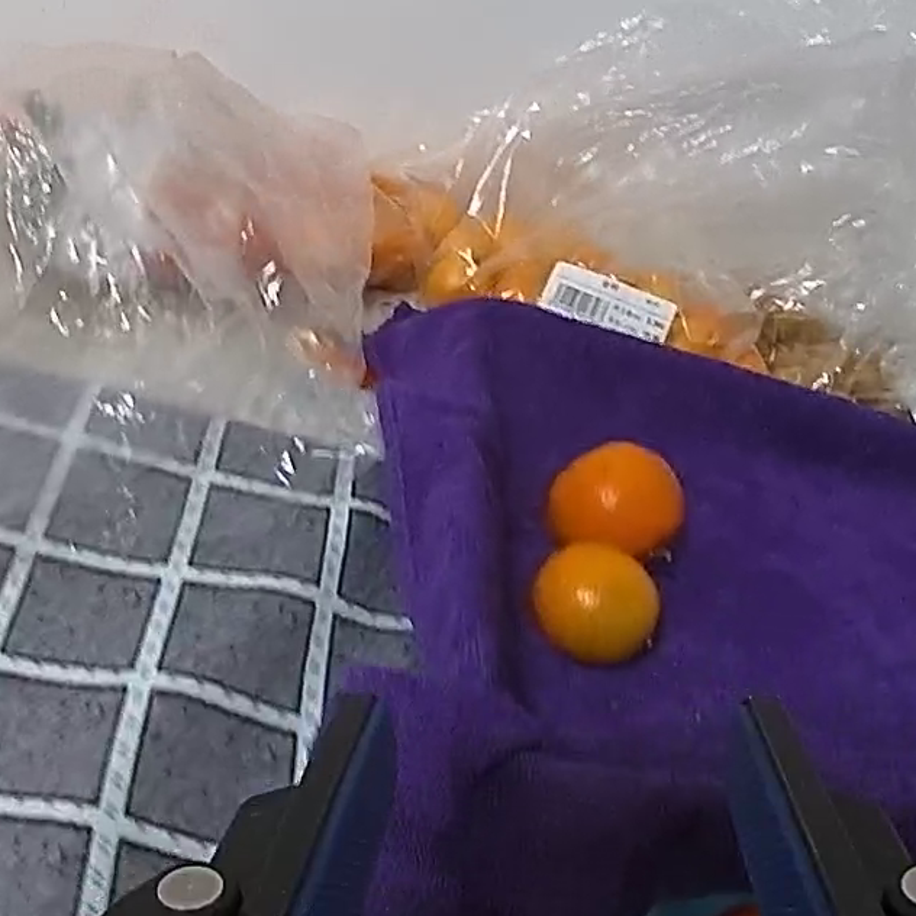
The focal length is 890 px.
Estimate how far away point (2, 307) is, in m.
0.238
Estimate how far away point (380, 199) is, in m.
0.390
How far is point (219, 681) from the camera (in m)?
0.200
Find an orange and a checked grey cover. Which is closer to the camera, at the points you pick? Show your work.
Orange: at (594, 599), depth ≈ 23.7 cm
Checked grey cover: at (152, 645), depth ≈ 20.1 cm
Depths: 20.1 < 23.7
Closer to the camera: checked grey cover
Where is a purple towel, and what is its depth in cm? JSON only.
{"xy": [861, 567], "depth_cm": 34.0}
